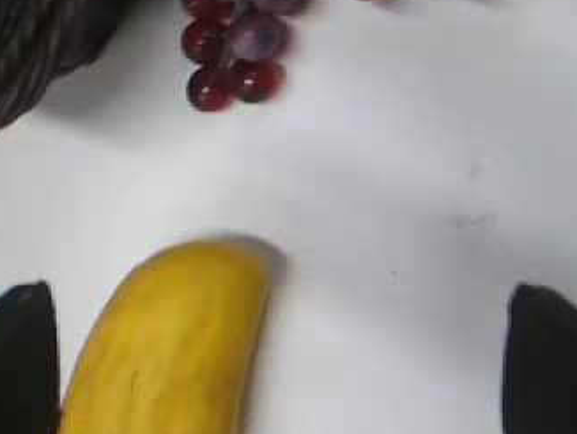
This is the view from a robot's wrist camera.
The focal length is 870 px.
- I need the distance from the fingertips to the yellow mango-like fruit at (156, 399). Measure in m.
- About 0.185 m straight-line.
